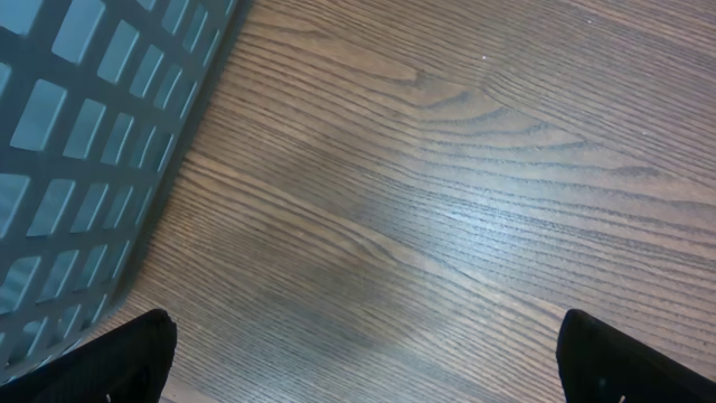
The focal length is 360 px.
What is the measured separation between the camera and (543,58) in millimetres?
266

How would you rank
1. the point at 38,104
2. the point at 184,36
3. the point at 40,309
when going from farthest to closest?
1. the point at 184,36
2. the point at 40,309
3. the point at 38,104

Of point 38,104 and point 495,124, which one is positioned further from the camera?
point 495,124

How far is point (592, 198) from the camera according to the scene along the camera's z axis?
0.259m

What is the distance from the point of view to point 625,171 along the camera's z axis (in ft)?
0.849

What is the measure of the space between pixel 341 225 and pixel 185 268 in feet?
0.400

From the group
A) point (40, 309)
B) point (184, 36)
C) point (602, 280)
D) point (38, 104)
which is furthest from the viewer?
point (602, 280)

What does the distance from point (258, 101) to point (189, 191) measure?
3.39 inches

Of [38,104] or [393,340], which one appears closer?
[38,104]

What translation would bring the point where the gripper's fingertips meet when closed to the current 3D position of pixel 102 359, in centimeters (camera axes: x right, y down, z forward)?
(-4.9, -0.3, -2.5)

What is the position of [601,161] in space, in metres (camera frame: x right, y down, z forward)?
(0.175, -0.030, 0.260)

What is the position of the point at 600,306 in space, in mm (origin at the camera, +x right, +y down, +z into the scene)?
(171, 73, 255)

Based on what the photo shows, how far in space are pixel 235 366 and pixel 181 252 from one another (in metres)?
0.093

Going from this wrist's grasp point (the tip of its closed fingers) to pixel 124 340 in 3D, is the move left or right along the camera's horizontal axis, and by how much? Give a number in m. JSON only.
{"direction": "left", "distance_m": 0.049}

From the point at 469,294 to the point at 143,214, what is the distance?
0.226 m

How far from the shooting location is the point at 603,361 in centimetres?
7.3

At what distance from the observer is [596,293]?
25.6cm

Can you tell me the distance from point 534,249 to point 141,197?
26.3 centimetres

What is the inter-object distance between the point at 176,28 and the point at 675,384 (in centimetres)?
22.8

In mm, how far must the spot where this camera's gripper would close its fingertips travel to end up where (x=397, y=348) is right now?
182

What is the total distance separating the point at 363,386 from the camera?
261mm

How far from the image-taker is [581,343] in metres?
0.080

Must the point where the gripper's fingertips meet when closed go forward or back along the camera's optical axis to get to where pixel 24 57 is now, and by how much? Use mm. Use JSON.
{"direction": "forward", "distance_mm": 23}

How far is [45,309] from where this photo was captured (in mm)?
174

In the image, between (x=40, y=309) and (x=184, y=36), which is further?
(x=184, y=36)

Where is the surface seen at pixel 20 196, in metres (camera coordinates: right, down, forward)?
(-0.128, -0.002, 0.136)

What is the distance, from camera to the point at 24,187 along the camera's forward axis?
0.446 feet
